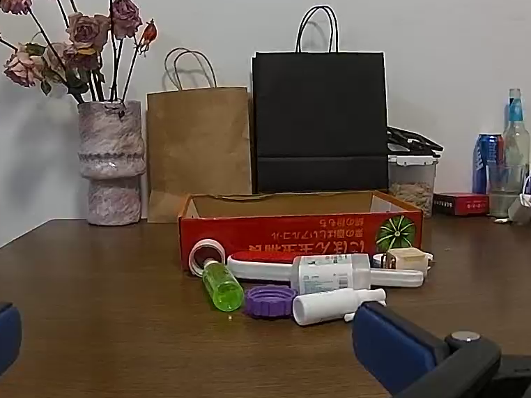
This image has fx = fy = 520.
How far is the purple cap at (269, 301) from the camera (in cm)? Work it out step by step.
Physical size ~ 4.6 cm
Endpoints: (244, 301), (292, 301)
Size in the image = 292 - 244 = 48 px
Depth = focal length * physical size / size in the image = 520 * 4.6 / 48 = 49.8 cm
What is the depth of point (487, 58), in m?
1.015
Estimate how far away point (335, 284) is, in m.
0.508
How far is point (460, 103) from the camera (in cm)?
103.3
